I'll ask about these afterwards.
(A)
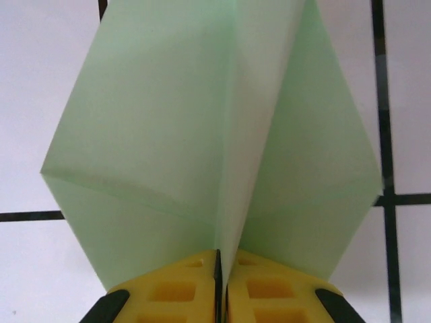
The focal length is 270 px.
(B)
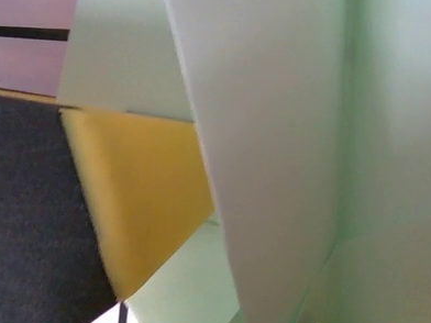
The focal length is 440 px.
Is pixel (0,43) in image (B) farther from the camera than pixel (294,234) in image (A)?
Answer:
Yes
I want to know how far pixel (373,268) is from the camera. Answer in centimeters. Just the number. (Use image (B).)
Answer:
8.8
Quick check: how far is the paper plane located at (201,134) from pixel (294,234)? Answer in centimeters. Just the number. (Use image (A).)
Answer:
5.0
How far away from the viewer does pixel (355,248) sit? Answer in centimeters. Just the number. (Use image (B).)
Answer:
9.0
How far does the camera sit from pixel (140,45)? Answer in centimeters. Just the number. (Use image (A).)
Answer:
10.1
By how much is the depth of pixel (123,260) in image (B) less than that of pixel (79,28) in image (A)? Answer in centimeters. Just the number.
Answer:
2.9
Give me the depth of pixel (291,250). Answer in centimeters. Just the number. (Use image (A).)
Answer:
9.6
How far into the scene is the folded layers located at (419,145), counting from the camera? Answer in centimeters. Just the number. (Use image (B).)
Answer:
8.3
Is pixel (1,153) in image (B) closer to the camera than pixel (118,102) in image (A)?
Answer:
Yes
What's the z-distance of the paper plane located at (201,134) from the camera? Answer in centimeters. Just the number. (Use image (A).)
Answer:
9.9
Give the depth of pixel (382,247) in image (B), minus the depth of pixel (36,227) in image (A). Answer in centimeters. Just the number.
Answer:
-2.6
